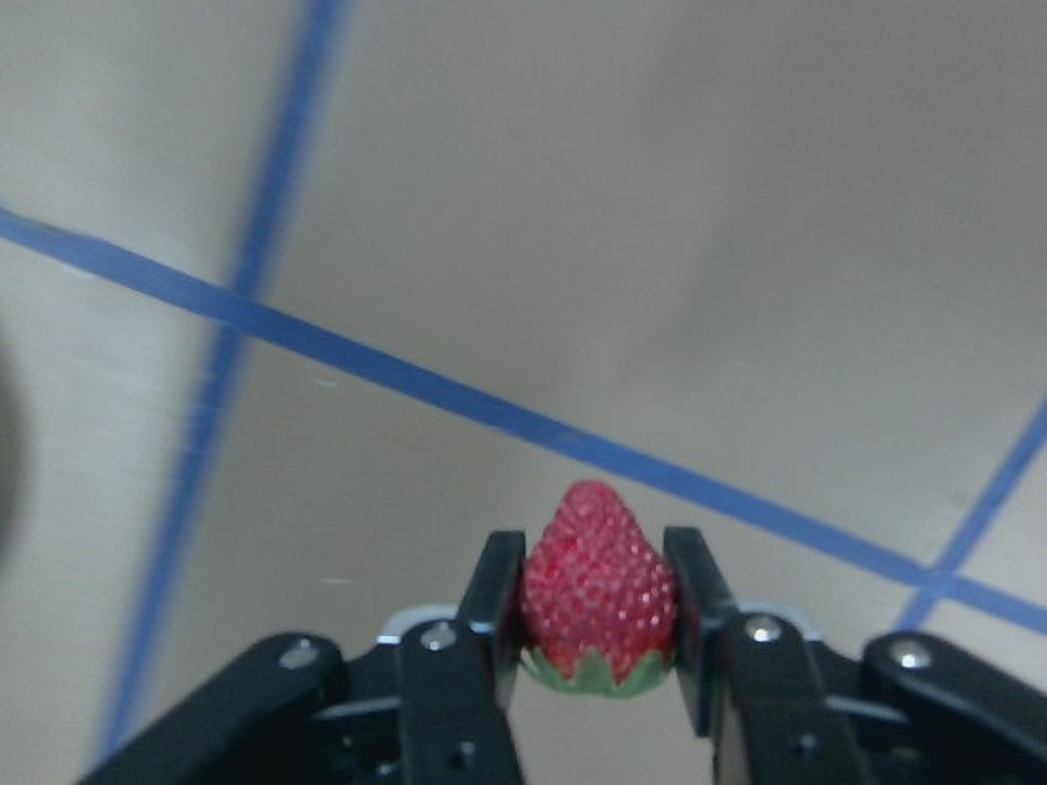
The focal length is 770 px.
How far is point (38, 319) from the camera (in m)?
0.208
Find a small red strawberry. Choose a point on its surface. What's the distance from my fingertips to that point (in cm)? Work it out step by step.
Where the fingertips would meet: pixel (592, 575), depth: about 15.9 cm
Small red strawberry: pixel (597, 597), depth: about 13.4 cm
Ahead = object depth - fingertip depth = 13.4 - 15.9 = -2.5 cm
Right of the fingertips: about -0.1 cm
Down from the fingertips: about -0.2 cm
Distance = sqrt(ahead^2 + right^2 + down^2) = sqrt((-2.5)^2 + (-0.1)^2 + (-0.2)^2) = 2.5 cm
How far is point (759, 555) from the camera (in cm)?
25.2
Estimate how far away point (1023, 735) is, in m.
0.089
